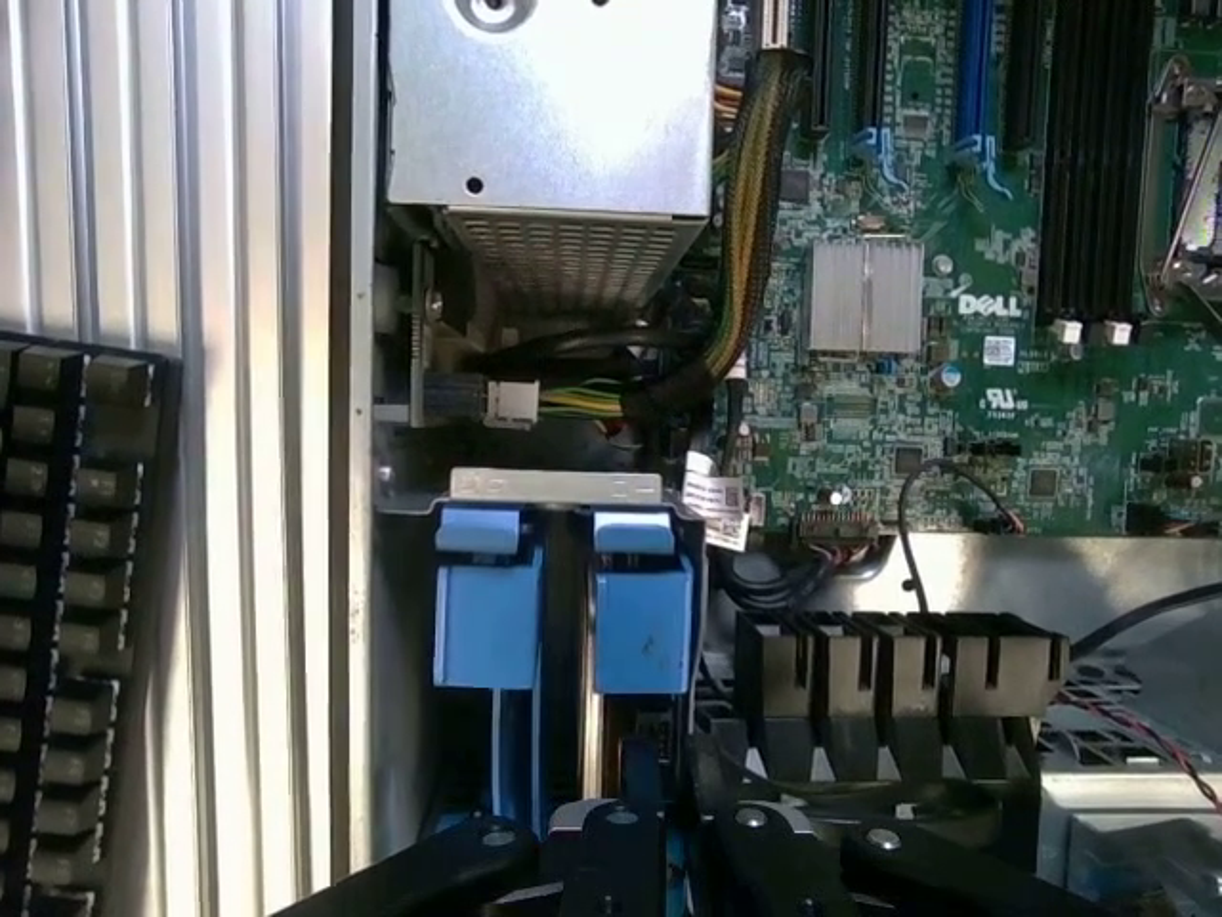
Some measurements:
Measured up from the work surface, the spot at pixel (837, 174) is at 1.7 cm.
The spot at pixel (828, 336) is 2.6 cm above the work surface.
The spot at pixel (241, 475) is 0.0 cm above the work surface.
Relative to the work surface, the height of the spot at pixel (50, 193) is 0.0 cm.
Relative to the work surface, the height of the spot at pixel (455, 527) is 15.9 cm.
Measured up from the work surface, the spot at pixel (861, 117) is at 1.7 cm.
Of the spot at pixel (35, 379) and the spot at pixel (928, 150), the spot at pixel (35, 379) is higher.
